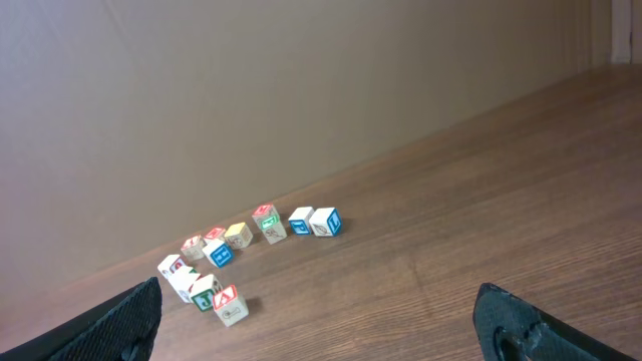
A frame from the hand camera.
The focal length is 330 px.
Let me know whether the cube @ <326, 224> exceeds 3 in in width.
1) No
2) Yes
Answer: 1)
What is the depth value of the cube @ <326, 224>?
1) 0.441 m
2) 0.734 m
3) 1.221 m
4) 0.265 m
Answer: 1)
